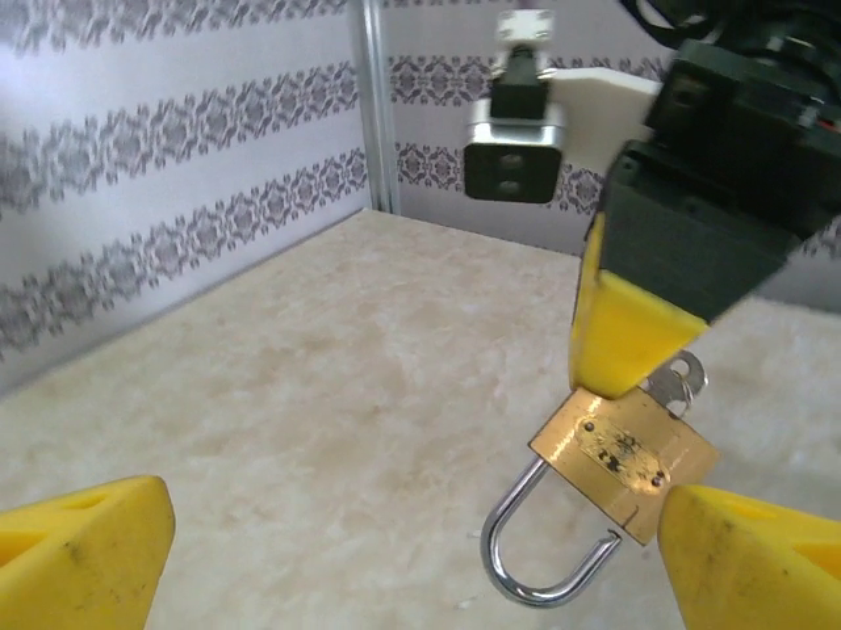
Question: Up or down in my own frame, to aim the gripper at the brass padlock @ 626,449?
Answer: Down

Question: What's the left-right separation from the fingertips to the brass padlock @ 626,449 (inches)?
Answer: Right: 2.6 in

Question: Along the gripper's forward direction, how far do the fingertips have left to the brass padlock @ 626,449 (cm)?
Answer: 6.1 cm

